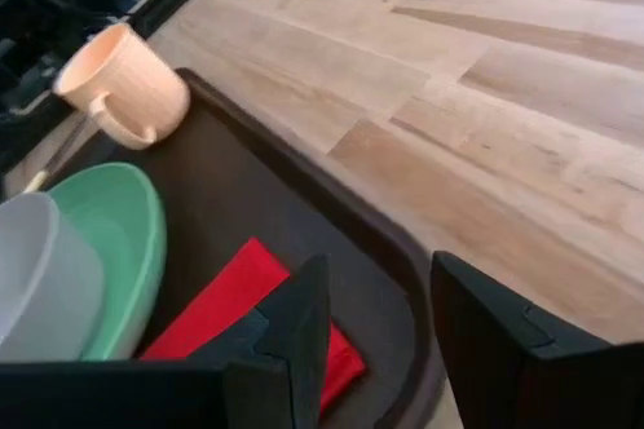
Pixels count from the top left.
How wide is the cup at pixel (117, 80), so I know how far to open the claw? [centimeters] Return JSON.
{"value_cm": 11.7}

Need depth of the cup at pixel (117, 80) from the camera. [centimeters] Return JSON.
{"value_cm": 35.6}

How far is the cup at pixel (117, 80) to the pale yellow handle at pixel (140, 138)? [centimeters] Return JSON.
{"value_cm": 5.3}

